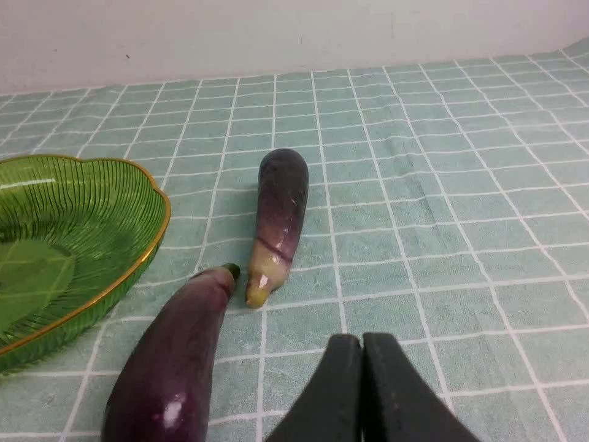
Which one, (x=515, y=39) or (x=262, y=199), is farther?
(x=515, y=39)

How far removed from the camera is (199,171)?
1.715 feet

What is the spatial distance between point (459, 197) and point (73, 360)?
0.297 metres

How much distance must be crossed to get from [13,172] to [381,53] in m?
0.464

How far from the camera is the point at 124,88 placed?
73.0cm

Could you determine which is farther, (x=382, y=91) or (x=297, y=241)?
(x=382, y=91)

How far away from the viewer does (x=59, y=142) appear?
0.602 metres

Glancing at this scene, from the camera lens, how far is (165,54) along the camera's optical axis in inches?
29.00

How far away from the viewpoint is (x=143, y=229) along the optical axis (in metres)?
0.413

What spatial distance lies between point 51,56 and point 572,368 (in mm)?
703

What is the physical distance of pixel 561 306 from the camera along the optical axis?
1.066 feet

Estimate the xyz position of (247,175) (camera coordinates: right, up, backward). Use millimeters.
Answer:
(-42, 41, -507)

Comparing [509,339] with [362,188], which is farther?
[362,188]

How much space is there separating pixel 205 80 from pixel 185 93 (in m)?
0.047

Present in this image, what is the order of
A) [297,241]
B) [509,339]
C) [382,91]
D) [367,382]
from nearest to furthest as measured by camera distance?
[367,382] → [509,339] → [297,241] → [382,91]

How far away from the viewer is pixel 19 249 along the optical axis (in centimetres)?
43.7

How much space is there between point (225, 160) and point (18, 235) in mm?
183

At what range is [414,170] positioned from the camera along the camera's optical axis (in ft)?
1.599

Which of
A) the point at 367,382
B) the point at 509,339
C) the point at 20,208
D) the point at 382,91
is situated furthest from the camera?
the point at 382,91

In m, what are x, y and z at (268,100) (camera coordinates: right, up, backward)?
(-0.030, 0.140, -0.660)

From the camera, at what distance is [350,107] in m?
0.626

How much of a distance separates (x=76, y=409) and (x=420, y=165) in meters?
0.332

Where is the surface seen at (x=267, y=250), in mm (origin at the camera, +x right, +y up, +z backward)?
(-17, -19, -358)
